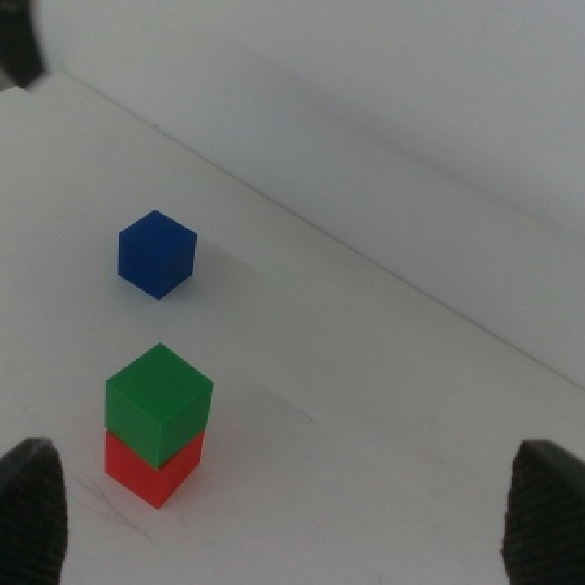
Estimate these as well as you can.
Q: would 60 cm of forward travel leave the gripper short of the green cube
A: No
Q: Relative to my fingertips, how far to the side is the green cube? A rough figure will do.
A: Left by 7 cm
